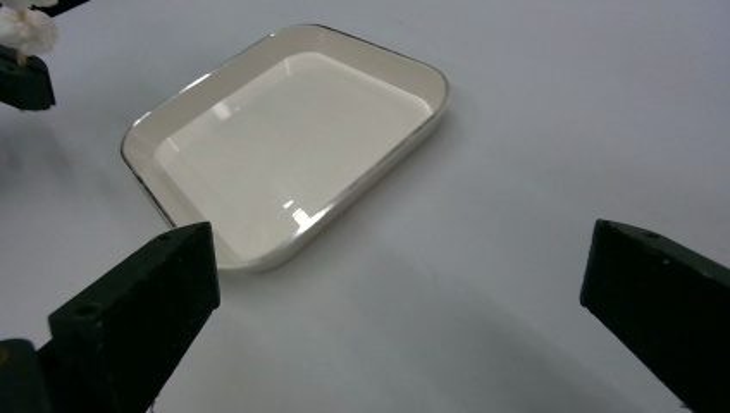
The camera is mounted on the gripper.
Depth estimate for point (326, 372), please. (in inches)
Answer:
5.3 inches
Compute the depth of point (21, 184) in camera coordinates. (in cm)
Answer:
24.1 centimeters
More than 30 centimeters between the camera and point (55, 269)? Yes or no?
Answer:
no
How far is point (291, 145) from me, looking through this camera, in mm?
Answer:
209 millimeters
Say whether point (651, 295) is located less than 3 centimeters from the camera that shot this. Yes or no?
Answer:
no
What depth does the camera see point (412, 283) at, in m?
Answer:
0.148 meters
